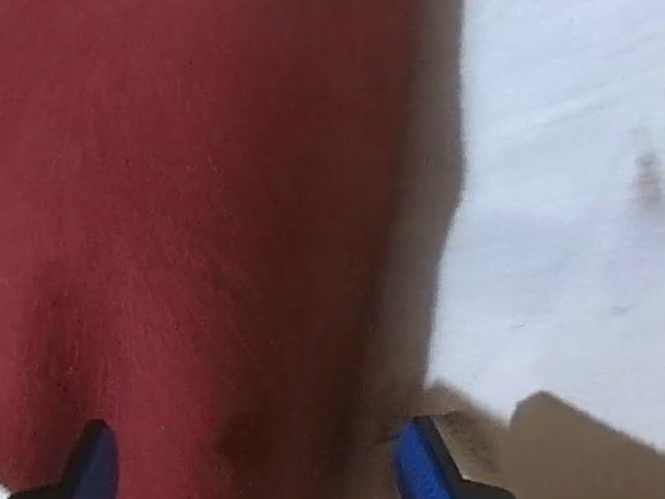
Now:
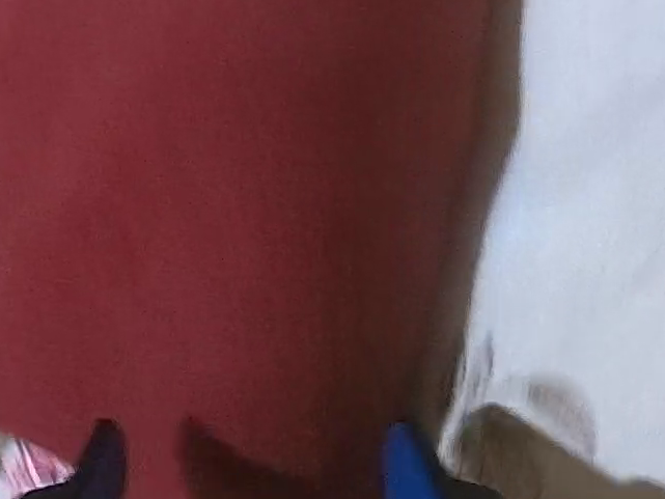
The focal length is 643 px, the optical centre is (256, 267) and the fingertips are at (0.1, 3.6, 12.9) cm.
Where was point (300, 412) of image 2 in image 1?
[249, 420]
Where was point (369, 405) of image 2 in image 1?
[313, 416]
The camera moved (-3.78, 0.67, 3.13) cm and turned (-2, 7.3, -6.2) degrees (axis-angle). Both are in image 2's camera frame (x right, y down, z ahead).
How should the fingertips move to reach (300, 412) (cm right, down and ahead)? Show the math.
Same point in image 1: (249, 420)
Lens distortion: small
With the camera's turn undone = (249, 420) rotated by (2, -7.3, 6.2) degrees = (152, 392)
Parallax in x = 152 - 300 = -148 px
Pixels from centre = 152 - 256 = -104 px
Depth = (focal length * move right - pixels from centre * move ahead) / parallax = (643 * (-3.78) - (-104) * 3.13) / (-148) = (-2430.54 - (-325.52)) / (-148) = -2105.02 / (-148) = 14.2 cm
Right of the camera = (x - centre x) * depth / focal length = (300 - 256) * 14.2 / 643 = 1.0 cm
Down from the camera = (y - centre y) * depth / focal length = (412 - 267) * 14.2 / 643 = 3.2 cm
Offset = (right, down, depth) - fingertips = (1.0, 3.2, 14.2) - (0.1, 3.6, 12.9) = (0.9, -0.4, 1.3) cm
Would the fingertips close on that exact spot? maybe
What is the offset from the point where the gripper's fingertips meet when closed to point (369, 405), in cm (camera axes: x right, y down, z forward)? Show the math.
Same point in image 1: (313, 416)
Lens distortion: small
With the camera's turn undone = (313, 416) rotated by (2, -7.3, 6.2) degrees = (216, 393)
Parallax in x = 216 - 369 = -153 px
Pixels from centre = 216 - 256 = -40 px
Depth = (focal length * move right - pixels from centre * move ahead) / parallax = (643 * (-3.78) - (-40) * 3.13) / (-153) = (-2430.54 - (-125.2)) / (-153) = -2305.34 / (-153) = 15.1 cm
Right of the camera = (x - centre x) * depth / focal length = (369 - 256) * 15.1 / 643 = 2.7 cm
Down from the camera = (y - centre y) * depth / focal length = (405 - 267) * 15.1 / 643 = 3.2 cm
Offset = (right, down, depth) - fingertips = (2.7, 3.2, 15.1) - (0.1, 3.6, 12.9) = (2.6, -0.4, 2.2) cm
Would the fingertips close on that exact spot? no
